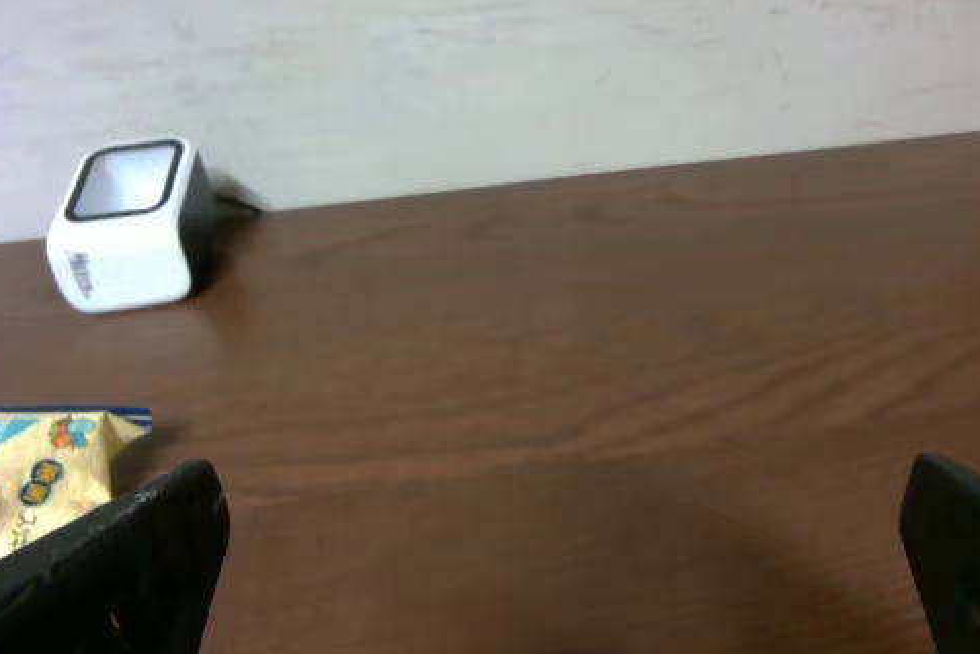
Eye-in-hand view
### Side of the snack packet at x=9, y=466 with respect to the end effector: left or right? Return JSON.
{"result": "left"}

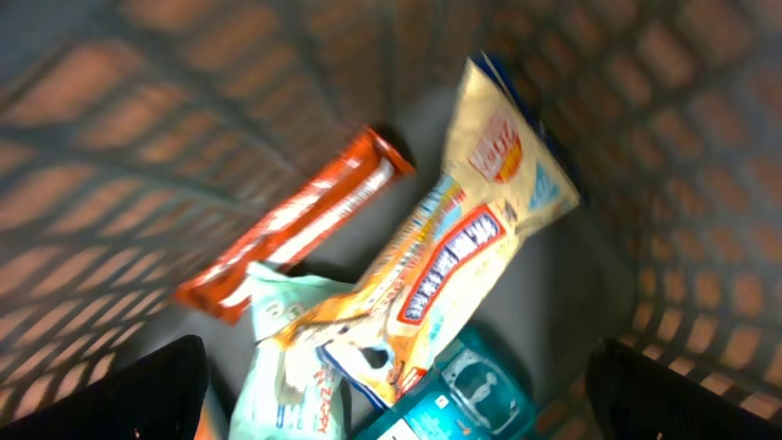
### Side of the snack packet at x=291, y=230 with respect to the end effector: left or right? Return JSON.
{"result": "left"}

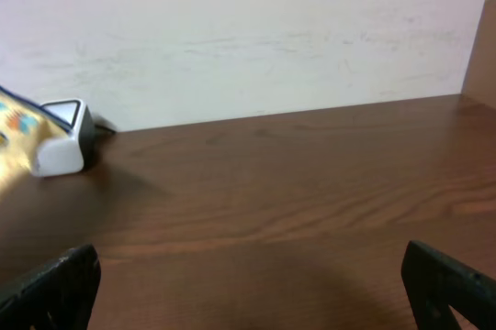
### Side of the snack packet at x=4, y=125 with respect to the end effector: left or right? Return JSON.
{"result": "left"}

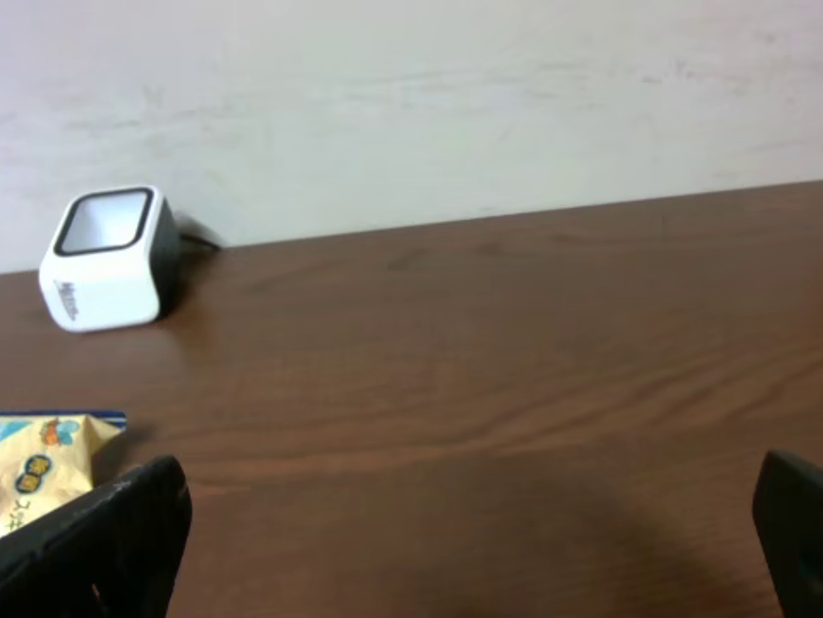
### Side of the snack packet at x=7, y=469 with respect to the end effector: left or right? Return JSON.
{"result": "left"}

